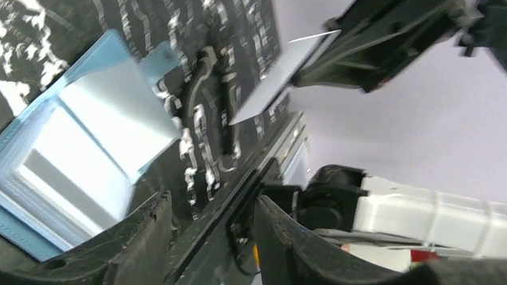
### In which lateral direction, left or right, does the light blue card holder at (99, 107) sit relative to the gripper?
left

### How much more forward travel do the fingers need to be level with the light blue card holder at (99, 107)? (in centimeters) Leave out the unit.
10.3

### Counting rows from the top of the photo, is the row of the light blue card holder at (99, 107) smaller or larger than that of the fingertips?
smaller

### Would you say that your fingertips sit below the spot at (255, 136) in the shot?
yes

